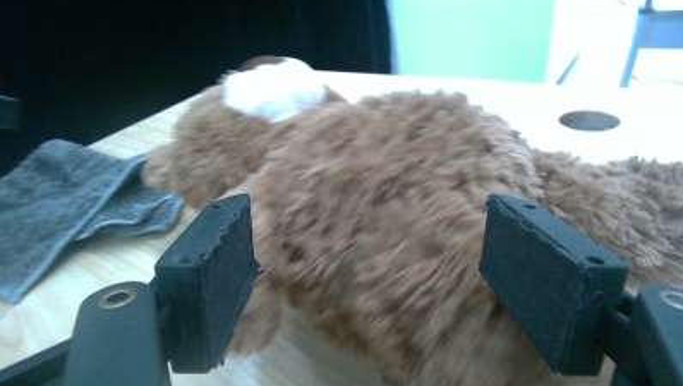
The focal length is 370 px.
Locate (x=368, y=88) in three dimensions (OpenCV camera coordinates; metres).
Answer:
(0.037, -0.146, 0.522)

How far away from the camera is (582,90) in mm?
412

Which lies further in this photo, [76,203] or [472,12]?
[472,12]

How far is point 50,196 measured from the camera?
32.9 centimetres

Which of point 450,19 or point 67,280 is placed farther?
point 450,19

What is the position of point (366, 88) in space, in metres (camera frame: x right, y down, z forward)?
(0.035, -0.146, 0.523)

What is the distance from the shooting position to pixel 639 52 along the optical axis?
1.437 metres

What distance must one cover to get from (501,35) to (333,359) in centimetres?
173.1

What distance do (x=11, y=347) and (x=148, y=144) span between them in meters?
0.294

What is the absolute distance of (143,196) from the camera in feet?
1.071

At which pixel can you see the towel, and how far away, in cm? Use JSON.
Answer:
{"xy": [50, 211], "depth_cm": 30.7}

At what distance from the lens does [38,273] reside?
0.909 feet

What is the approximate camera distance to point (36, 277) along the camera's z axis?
27.5 cm

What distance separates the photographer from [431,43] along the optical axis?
1746mm

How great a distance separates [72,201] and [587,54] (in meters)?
2.563

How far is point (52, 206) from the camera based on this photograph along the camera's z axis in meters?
0.311

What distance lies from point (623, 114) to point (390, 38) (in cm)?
160.0

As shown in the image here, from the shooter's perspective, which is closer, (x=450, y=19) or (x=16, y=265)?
(x=16, y=265)
